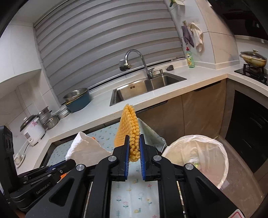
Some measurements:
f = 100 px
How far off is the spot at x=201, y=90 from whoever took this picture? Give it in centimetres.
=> 59.1
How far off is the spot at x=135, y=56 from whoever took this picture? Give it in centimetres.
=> 99.5
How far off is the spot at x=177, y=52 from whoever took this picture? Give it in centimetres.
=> 100.9
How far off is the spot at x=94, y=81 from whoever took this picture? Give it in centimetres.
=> 104.6
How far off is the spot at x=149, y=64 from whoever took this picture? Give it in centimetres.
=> 104.7
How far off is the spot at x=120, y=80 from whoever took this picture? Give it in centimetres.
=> 103.9
